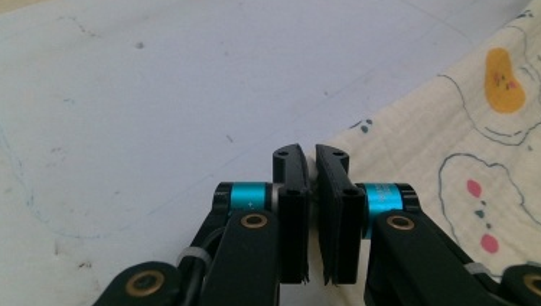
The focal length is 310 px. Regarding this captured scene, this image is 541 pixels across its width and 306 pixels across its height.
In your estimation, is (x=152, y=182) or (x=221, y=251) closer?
(x=221, y=251)

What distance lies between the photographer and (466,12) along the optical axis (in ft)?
0.816

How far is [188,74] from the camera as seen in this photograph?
0.639 ft

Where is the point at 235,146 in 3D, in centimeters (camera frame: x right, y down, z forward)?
(-1.8, -0.3, 16.2)

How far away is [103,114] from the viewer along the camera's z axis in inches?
6.85

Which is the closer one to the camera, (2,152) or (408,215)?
(408,215)

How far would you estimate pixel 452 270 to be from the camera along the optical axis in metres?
0.055

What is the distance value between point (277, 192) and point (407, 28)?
0.681 ft

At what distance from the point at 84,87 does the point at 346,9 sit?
0.194 meters

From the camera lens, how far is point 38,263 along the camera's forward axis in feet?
0.413

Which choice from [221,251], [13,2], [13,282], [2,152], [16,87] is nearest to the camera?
[221,251]

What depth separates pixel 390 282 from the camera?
0.063m

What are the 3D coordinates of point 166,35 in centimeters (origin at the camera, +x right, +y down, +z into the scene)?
(-7.2, -8.1, 21.8)

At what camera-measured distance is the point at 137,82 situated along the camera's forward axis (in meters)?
0.190

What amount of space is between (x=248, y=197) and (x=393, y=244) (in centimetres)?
3.8

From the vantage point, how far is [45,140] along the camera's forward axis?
0.533 feet

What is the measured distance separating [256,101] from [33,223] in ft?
0.395

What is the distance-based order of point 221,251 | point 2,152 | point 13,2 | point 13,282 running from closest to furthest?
1. point 221,251
2. point 13,282
3. point 2,152
4. point 13,2

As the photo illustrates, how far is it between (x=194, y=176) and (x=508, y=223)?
0.456 ft

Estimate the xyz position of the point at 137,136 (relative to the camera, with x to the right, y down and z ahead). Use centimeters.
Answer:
(-6.9, -0.9, 16.5)

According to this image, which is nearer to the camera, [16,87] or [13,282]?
[13,282]

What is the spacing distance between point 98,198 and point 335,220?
0.115m

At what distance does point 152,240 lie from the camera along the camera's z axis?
132 mm
